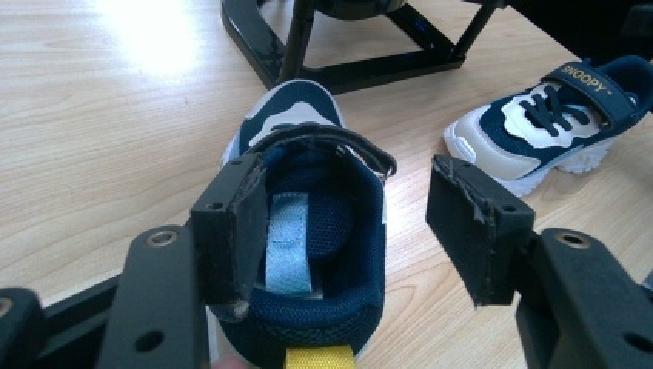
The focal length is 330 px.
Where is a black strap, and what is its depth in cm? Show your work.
Location: (575, 74)
Edges: (560, 68), (631, 119)
Size in pixels = √((631 - 560)² + (119 - 68)²) = 87 px
Real size ≈ 7.2 cm
Distance from the camera = focal length · real size / size in pixels = 330 · 7.2 / 87 = 27.3 cm
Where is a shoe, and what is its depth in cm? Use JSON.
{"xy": [553, 126], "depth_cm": 27.8}
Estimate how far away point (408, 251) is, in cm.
24.1
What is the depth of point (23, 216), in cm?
18.5
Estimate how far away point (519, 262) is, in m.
0.075
